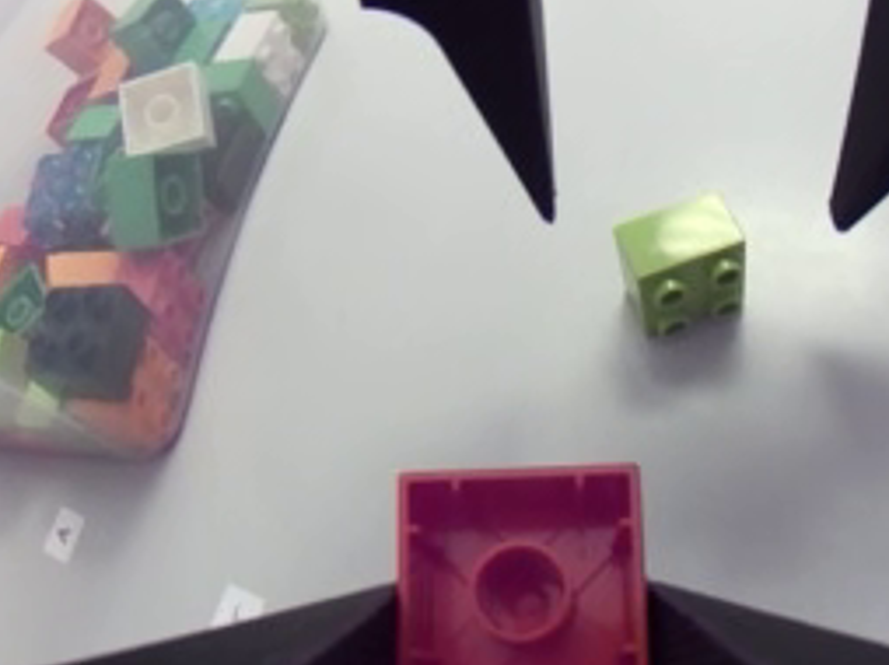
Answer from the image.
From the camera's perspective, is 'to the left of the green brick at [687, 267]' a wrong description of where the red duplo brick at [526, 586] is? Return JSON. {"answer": "no"}
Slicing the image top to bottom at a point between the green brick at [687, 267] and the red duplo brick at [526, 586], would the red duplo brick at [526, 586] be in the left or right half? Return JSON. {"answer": "left"}
